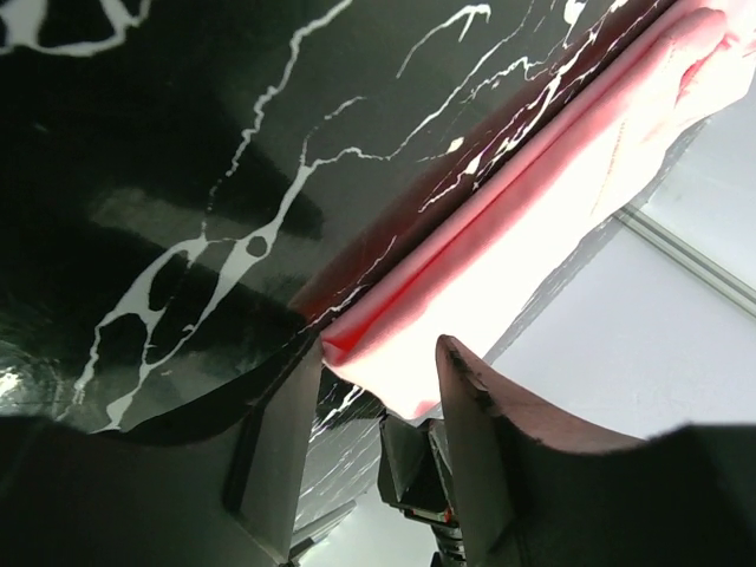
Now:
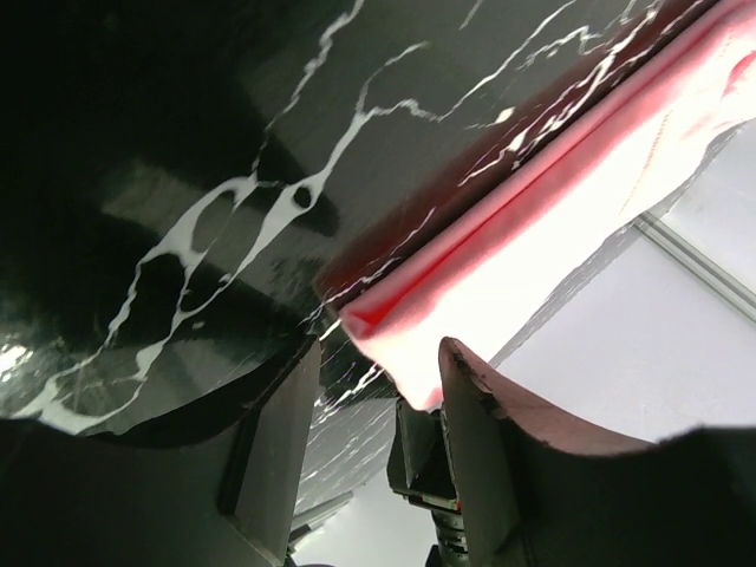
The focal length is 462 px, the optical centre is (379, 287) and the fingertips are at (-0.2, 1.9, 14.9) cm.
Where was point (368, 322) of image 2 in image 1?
[341, 348]
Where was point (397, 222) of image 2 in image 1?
[359, 253]
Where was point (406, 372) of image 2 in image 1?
[389, 388]
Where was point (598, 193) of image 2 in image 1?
[562, 202]
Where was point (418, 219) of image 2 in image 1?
[381, 247]
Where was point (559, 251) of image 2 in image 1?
[532, 258]
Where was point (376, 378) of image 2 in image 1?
[360, 395]
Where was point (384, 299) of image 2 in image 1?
[356, 324]
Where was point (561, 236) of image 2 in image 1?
[531, 245]
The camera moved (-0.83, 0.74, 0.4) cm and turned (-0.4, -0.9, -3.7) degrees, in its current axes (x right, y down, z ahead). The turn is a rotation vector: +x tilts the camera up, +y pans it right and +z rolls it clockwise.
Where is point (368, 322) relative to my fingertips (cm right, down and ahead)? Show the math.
Match in image 1: (341, 348)
Lens distortion: small
Corrected for the turn = (341, 348) rotated by (0.4, 0.9, 3.7) degrees = (345, 342)
Disparity in x = 345 − 368 = -23 px
Pixels from centre = 345 − 379 = -34 px
Depth = (focal length × move right − pixels from centre × move ahead) ÷ disparity = (462 × (-0.83) − (-34) × 0.4) ÷ (-23) = (-383.46 − (-13.6)) ÷ (-23) = -369.86 ÷ (-23) = 16.1 cm
Right of the camera = (x − centre x) × depth ÷ focal length = (368 − 379) × 16.1 ÷ 462 = -0.4 cm
Down from the camera = (y − centre y) × depth ÷ focal length = (322 − 287) × 16.1 ÷ 462 = 1.2 cm
Offset = (right, down, depth) − fingertips = (-0.4, 1.2, 16.1) − (-0.2, 1.9, 14.9) = (-0.2, -0.7, 1.2) cm
Would closing now pinch that exact spot? maybe
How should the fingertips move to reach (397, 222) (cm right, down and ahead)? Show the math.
Match in image 1: (359, 253)
Lens distortion: small
Corrected for the turn = (359, 253) rotated by (0.4, 0.9, 3.7) degrees = (369, 249)
Disparity in x = 369 − 397 = -28 px
Pixels from centre = 369 − 379 = -10 px
Depth = (focal length × move right − pixels from centre × move ahead) ÷ disparity = (462 × (-0.83) − (-10) × 0.4) ÷ (-28) = (-383.46 − (-4)) ÷ (-28) = -379.46 ÷ (-28) = 13.6 cm
Right of the camera = (x − centre x) × depth ÷ focal length = (397 − 379) × 13.6 ÷ 462 = 0.5 cm
Down from the camera = (y − centre y) × depth ÷ focal length = (222 − 287) × 13.6 ÷ 462 = -1.9 cm
Offset = (right, down, depth) − fingertips = (0.5, -1.9, 13.6) − (-0.2, 1.9, 14.9) = (0.7, -3.8, -1.3) cm
Would closing now pinch that exact spot? no
